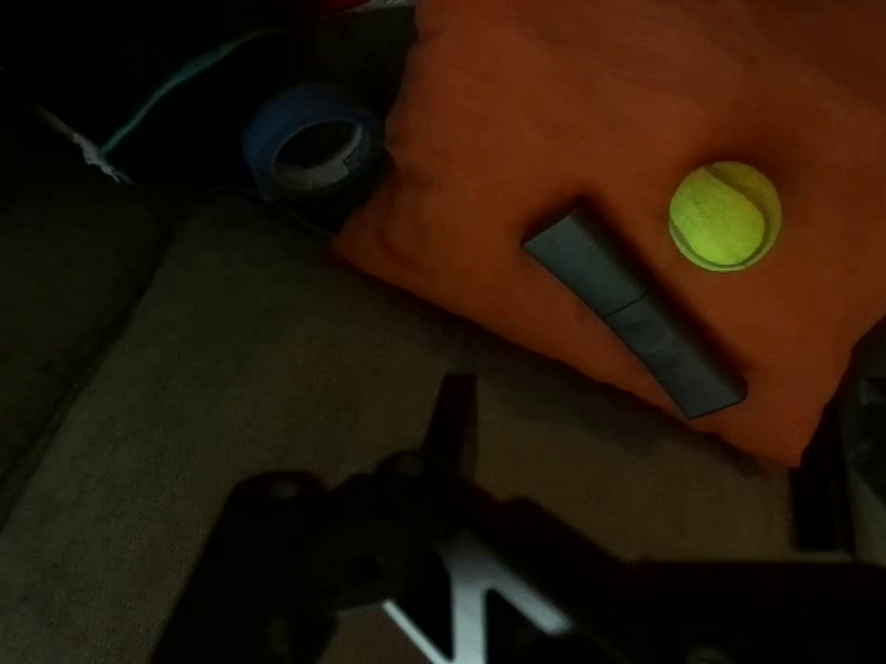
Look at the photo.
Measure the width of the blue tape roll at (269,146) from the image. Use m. 0.105 meters
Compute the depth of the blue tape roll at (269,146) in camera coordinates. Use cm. 51.1 centimeters
